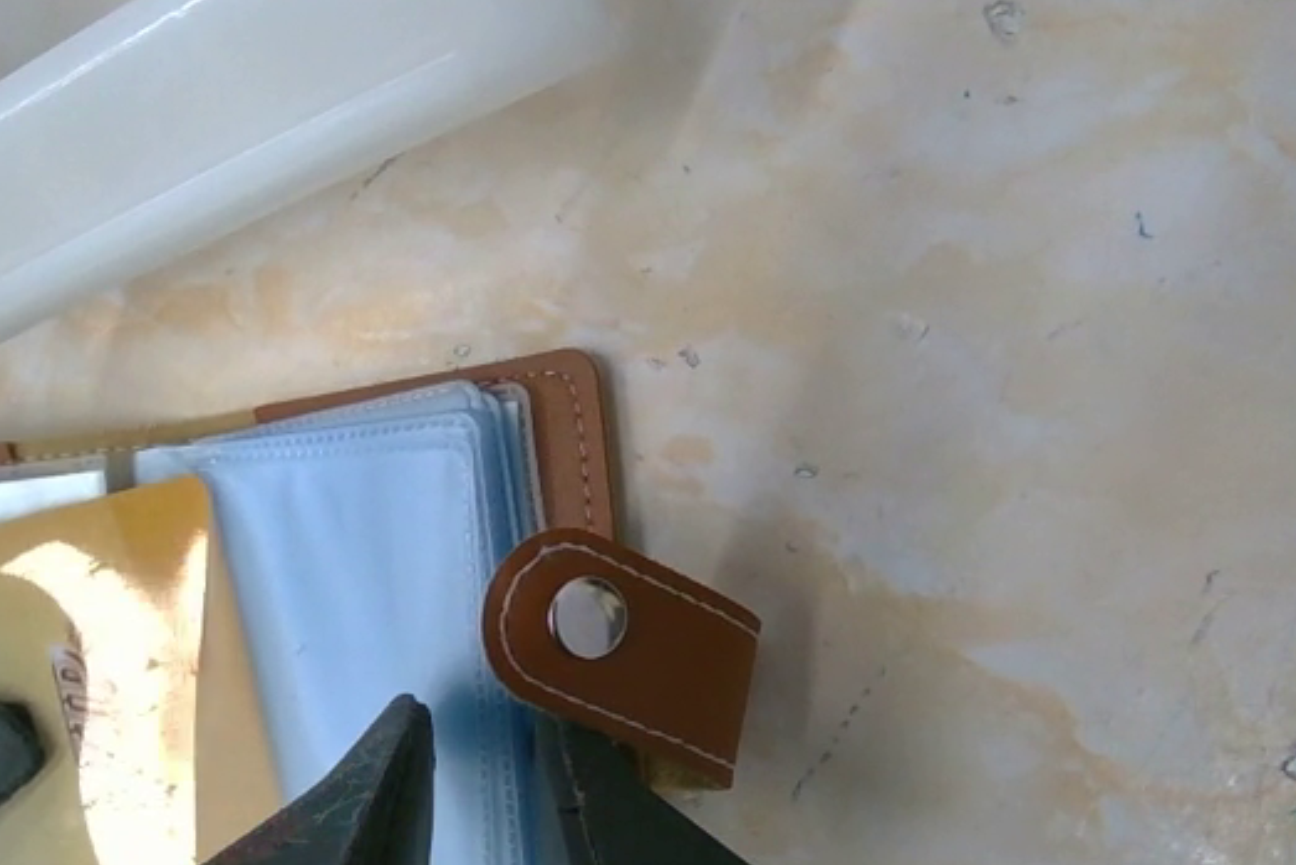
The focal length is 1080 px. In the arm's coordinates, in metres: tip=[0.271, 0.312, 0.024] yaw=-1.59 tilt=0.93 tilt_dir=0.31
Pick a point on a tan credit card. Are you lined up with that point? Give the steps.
Tan credit card: pixel (65, 610)
Where the gripper would land, going straight down: (492, 715)
Error right in the picture ~ -0.072 m
Error up in the picture ~ 0.013 m
Picture right, in the arm's axes = (cos(yaw), sin(yaw)) = (cos(-1.59), sin(-1.59)) = (-0.019, -1.000)
Picture up, in the arm's axes = (-sin(yaw), cos(yaw)) = (1.000, -0.019)
Move = error right * picture right + error up * picture up = -0.072 * (-0.019, -1.000) + 0.013 * (1.000, -0.019) = (0.014, 0.072) m
Goal = tip + move = (0.271, 0.312) + (0.014, 0.072) = (0.285, 0.384) m
Distance to move = sqrt(0.014**2 + 0.072**2) = 0.073 m
Lined up (within 0.02 m)? 0.073 >= 0.02, so no
